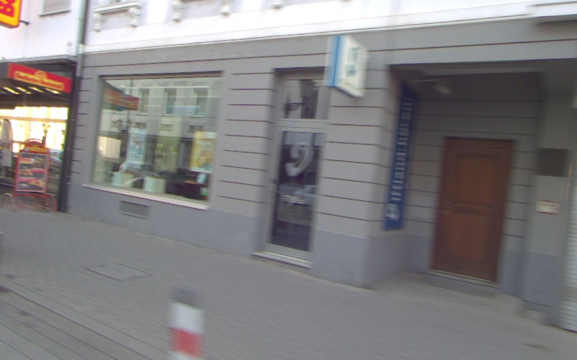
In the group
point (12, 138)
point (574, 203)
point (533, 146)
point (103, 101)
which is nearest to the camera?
point (574, 203)

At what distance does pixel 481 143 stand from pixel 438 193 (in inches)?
44.9

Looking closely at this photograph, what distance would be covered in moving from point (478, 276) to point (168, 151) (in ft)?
22.6

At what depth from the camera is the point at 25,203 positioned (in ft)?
40.0

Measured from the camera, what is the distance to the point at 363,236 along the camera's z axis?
21.7ft

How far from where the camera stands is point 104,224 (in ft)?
33.0

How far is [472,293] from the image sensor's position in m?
7.18

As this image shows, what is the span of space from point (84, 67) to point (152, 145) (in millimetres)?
2533

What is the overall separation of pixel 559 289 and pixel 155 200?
24.6 feet

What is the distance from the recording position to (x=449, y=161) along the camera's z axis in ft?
26.6

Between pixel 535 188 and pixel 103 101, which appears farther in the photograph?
pixel 103 101

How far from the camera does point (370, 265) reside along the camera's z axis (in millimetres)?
6723

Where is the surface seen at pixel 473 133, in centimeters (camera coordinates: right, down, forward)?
(331, -80, 775)

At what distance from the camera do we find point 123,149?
1160 cm

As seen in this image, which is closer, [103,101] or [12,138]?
[103,101]

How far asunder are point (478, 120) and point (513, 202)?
150cm

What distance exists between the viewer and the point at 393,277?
25.0 ft

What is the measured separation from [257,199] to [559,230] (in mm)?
4961

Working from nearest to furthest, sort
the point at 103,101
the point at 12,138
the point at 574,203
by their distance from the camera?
the point at 574,203
the point at 103,101
the point at 12,138

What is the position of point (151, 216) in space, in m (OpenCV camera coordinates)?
(-2.88, 0.75, 9.22)

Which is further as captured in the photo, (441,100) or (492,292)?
(441,100)

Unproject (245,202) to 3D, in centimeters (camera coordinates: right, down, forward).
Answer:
(-77, 39, 795)

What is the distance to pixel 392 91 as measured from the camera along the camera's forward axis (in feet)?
22.5
